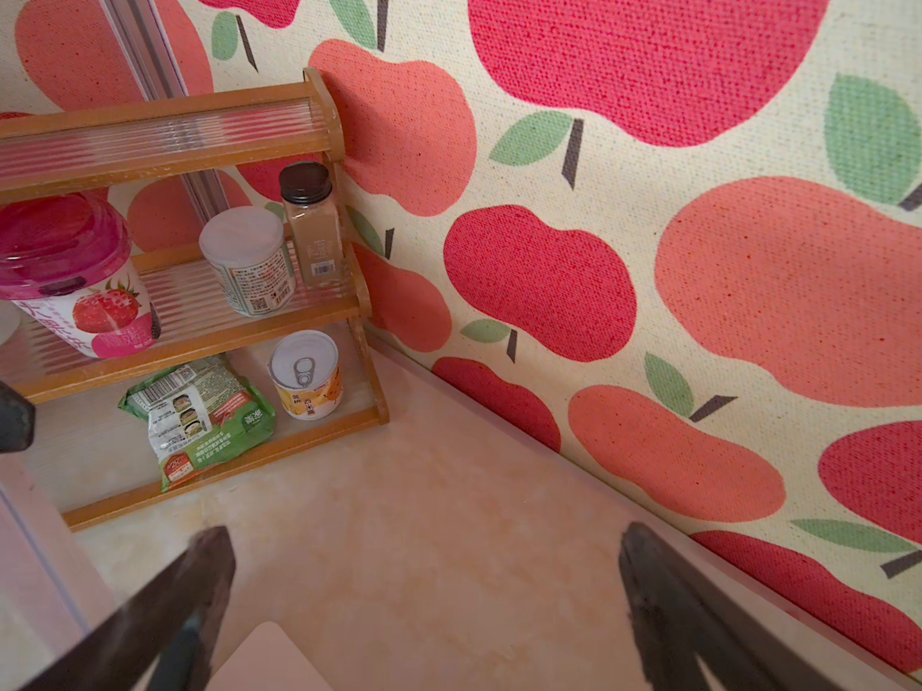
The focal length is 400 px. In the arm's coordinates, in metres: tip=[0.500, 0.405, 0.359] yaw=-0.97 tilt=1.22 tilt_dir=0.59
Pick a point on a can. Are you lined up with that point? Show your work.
Can: pixel (306, 355)
Spot straight below the gripper: (407, 675)
Offset right in the image ≈ -0.123 m
Offset up in the image ≈ 0.252 m
Image right, in the arm's axes = (cos(yaw), sin(yaw)) = (cos(-0.97), sin(-0.97)) = (0.565, -0.825)
Image up, in the arm's axes = (-sin(yaw), cos(yaw)) = (0.825, 0.565)
Move = offset right × image right + offset up × image up = -0.123 × (0.565, -0.825) + 0.252 × (0.825, 0.565) = (0.138, 0.244) m
New position = tip + move = (0.500, 0.405) + (0.138, 0.244) = (0.638, 0.649) m
Length of the move = √(0.138² + 0.244²) = 0.280 m
Lined up (within 0.02 m)? 0.280 ≥ 0.02, so no
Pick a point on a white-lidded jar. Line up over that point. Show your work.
White-lidded jar: pixel (242, 235)
Spot straight below the gripper: (407, 675)
Offset right in the image ≈ -0.156 m
Offset up in the image ≈ 0.259 m
Image right, in the arm's axes = (cos(yaw), sin(yaw)) = (cos(-0.97), sin(-0.97)) = (0.565, -0.825)
Image up, in the arm's axes = (-sin(yaw), cos(yaw)) = (0.825, 0.565)
Move = offset right × image right + offset up × image up = -0.156 × (0.565, -0.825) + 0.259 × (0.825, 0.565) = (0.126, 0.275) m
New position = tip + move = (0.500, 0.405) + (0.126, 0.275) = (0.626, 0.680) m
Length of the move = √(0.126² + 0.275²) = 0.302 m
Lined up before moving (within 0.02 m)? 0.302 ≥ 0.02, so no
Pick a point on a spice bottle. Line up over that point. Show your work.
Spice bottle: pixel (306, 183)
Spot straight below the gripper: (407, 675)
Offset right in the image ≈ -0.100 m
Offset up in the image ≈ 0.282 m
Image right, in the arm's axes = (cos(yaw), sin(yaw)) = (cos(-0.97), sin(-0.97)) = (0.565, -0.825)
Image up, in the arm's axes = (-sin(yaw), cos(yaw)) = (0.825, 0.565)
Move = offset right × image right + offset up × image up = -0.100 × (0.565, -0.825) + 0.282 × (0.825, 0.565) = (0.176, 0.242) m
New position = tip + move = (0.500, 0.405) + (0.176, 0.242) = (0.676, 0.647) m
Length of the move = √(0.176² + 0.242²) = 0.299 m
Lined up before moving (within 0.02 m)? 0.299 ≥ 0.02, so no
